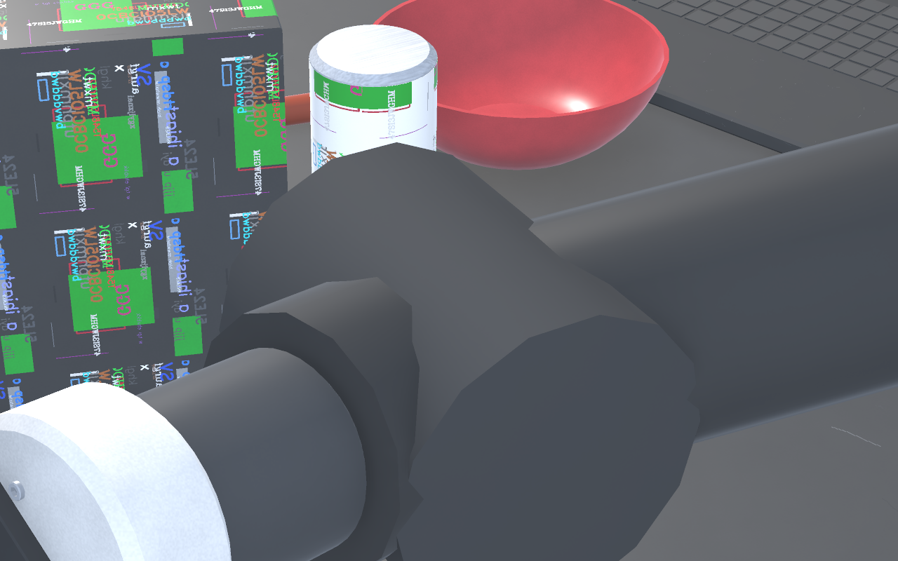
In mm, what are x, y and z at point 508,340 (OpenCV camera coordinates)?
(16, 16, 525)

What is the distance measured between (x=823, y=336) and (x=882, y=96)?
648 millimetres

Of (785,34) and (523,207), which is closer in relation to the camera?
(523,207)

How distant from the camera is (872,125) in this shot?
3.794 ft

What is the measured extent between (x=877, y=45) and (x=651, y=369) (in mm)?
748

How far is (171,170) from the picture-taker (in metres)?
0.83

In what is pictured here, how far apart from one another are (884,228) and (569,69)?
2.084 ft

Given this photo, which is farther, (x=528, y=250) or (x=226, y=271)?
(x=226, y=271)

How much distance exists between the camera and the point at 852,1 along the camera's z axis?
130.5 centimetres

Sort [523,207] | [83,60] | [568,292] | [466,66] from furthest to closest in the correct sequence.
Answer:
[466,66] → [523,207] → [83,60] → [568,292]

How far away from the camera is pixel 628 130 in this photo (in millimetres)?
1172

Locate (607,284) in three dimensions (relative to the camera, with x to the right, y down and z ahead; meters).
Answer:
(0.047, 0.001, 0.565)

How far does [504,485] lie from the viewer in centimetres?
54.7

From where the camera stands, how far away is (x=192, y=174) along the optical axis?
2.738 ft

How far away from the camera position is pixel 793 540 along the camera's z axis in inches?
33.55

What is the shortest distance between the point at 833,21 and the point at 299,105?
1.223 ft

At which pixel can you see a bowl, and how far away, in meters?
[534, 76], 1.201 meters

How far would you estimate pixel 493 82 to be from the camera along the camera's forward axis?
120.0 cm
